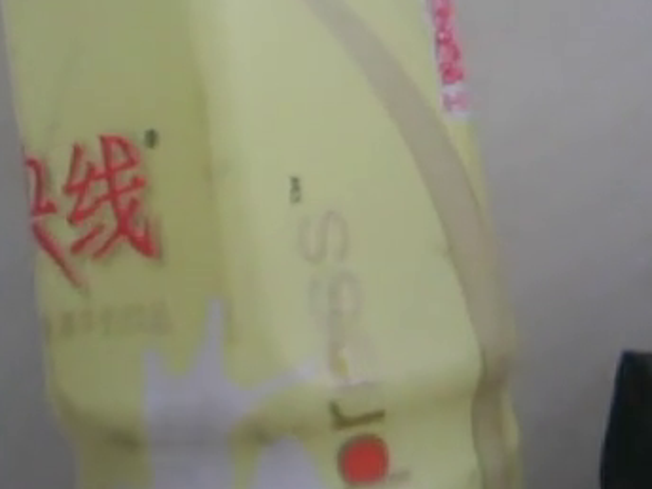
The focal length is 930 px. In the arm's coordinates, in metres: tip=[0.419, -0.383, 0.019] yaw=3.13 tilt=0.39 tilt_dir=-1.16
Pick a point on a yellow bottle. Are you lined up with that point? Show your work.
Yellow bottle: pixel (273, 307)
Where the gripper would land: (255, 414)
Error right in the picture ≈ 0.004 m
Error up in the picture ≈ 0.016 m
Picture right, in the arm's axes = (cos(yaw), sin(yaw)) = (cos(3.13), sin(3.13)) = (-1.000, 0.012)
Picture up, in the arm's axes = (-sin(yaw), cos(yaw)) = (-0.012, -1.000)
Move = error right * picture right + error up * picture up = 0.004 * (-1.000, 0.012) + 0.016 * (-0.012, -1.000) = (-0.004, -0.016) m
Target = tip + move = (0.419, -0.383) + (-0.004, -0.016) = (0.415, -0.399) m
Length of the move = sqrt((-0.004)^2 + (-0.016)^2) = 0.016 m
Lined up (within 0.02 m)? 0.016 < 0.02, so yes
